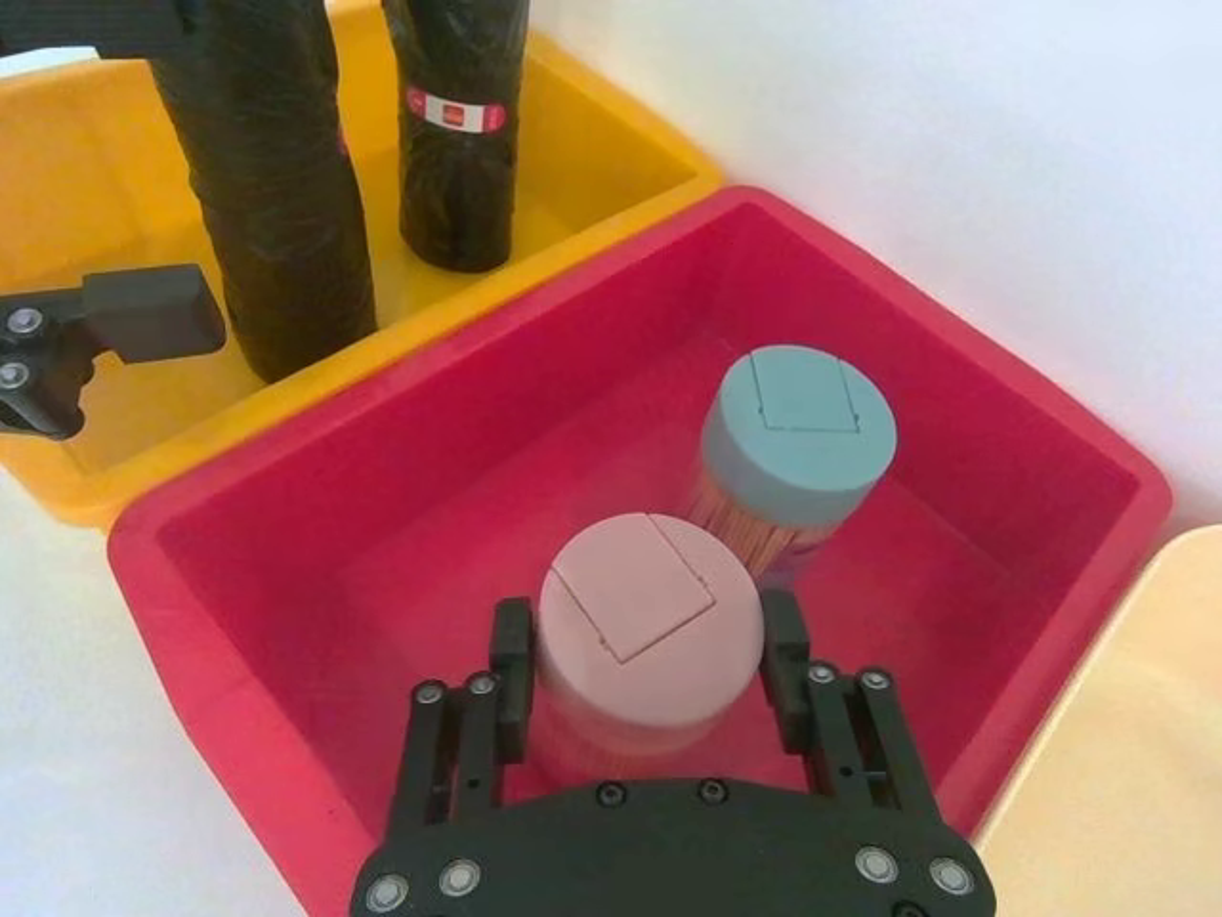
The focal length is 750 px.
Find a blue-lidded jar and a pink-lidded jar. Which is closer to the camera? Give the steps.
Blue-lidded jar: pixel (793, 451), depth ≈ 18.9 cm
Pink-lidded jar: pixel (640, 629), depth ≈ 14.4 cm
Comparison: 14.4 < 18.9
Closer: pink-lidded jar
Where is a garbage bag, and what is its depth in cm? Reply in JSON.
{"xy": [268, 191], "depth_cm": 20.4}
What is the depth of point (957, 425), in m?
0.25
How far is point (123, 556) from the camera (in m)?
0.16
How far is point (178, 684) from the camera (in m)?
0.15
